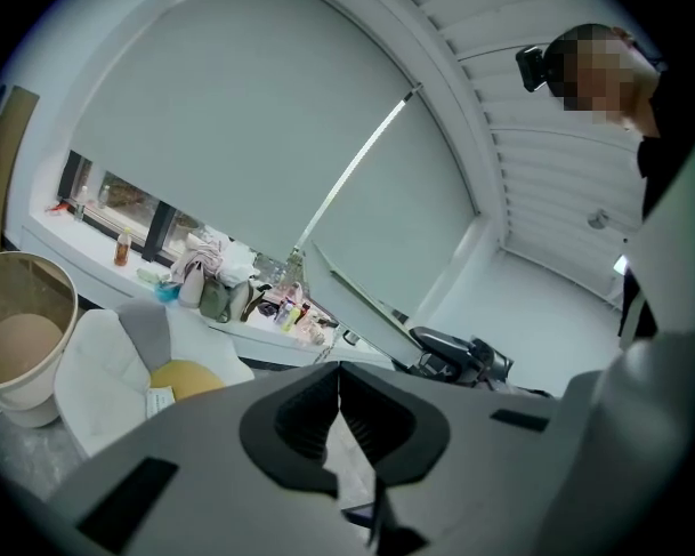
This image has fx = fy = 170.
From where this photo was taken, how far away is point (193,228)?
About 915 mm.
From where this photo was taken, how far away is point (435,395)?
About 64 mm.
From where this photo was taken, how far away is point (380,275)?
About 1454 mm.
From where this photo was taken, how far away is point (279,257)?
About 1050 mm.
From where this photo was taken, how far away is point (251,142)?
About 717 mm.
